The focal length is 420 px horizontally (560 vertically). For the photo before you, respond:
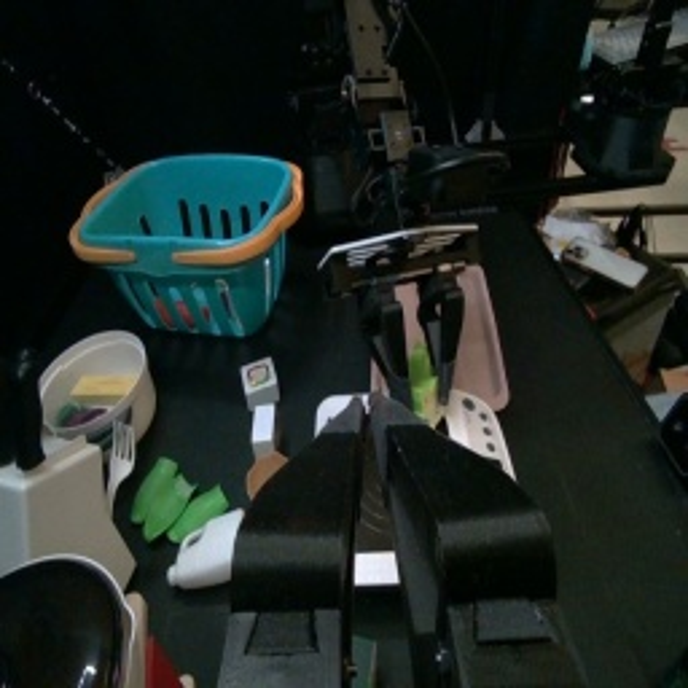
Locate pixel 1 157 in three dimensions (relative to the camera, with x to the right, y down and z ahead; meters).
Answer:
(-0.411, -0.170, 0.499)

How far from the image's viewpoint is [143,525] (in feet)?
1.194

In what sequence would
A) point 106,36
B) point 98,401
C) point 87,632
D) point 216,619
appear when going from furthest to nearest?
point 106,36 > point 98,401 > point 216,619 > point 87,632

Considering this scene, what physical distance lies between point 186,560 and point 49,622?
147 millimetres

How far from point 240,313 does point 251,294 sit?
0.077 feet

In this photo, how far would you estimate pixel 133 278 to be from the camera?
0.456m

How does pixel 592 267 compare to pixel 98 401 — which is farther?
pixel 592 267

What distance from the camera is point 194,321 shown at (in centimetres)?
48.2

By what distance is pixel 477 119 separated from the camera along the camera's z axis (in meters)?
0.711

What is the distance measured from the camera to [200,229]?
21.67 inches

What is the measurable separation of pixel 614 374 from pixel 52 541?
0.490 metres

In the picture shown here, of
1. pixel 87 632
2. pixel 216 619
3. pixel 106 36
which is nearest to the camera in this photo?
pixel 87 632

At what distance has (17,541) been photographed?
9.72 inches

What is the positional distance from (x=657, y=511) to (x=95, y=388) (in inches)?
20.31

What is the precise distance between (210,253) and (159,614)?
0.235 metres

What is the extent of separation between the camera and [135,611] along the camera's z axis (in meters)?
0.201

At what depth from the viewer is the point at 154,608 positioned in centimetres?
32.3

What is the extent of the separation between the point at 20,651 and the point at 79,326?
433 millimetres

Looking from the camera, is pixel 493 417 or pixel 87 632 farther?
pixel 493 417

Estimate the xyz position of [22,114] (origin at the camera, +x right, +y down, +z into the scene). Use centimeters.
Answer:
(-40.8, -22.1, 52.8)

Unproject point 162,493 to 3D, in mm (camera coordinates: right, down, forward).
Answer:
(-164, 99, 377)

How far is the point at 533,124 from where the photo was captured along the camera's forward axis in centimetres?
72.0

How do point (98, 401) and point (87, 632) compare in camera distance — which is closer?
point (87, 632)
